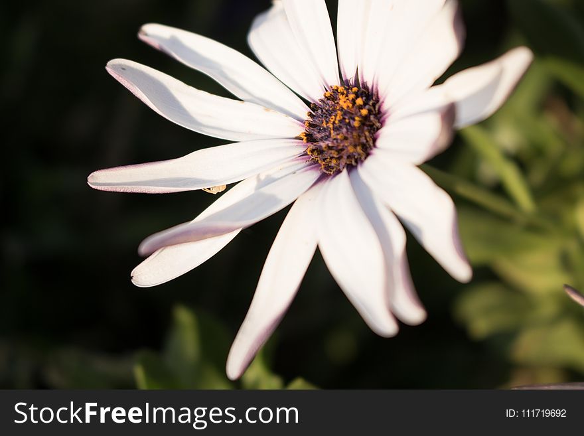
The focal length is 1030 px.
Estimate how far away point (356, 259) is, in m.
0.12
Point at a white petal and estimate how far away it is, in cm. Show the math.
Position in the image: (199, 167)
Edge pixels: (89, 185), (302, 149)
Apparent span = √((302 − 89)² + (185 − 149)²) = 216 px
Physical span ≈ 2.7 cm
Distance from the camera = focal length × physical span / apparent span = 1030 × 2.7 / 216 = 12.9 cm
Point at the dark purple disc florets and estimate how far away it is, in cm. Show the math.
Position in the image: (342, 127)
Edge pixels: (320, 168), (365, 85)
Apparent span = √((365 − 320)² + (168 − 85)²) = 94 px
Physical span ≈ 1.2 cm
Distance from the camera = focal length × physical span / apparent span = 1030 × 1.2 / 94 = 13.1 cm
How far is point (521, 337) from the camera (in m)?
0.17
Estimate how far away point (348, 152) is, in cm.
13.2
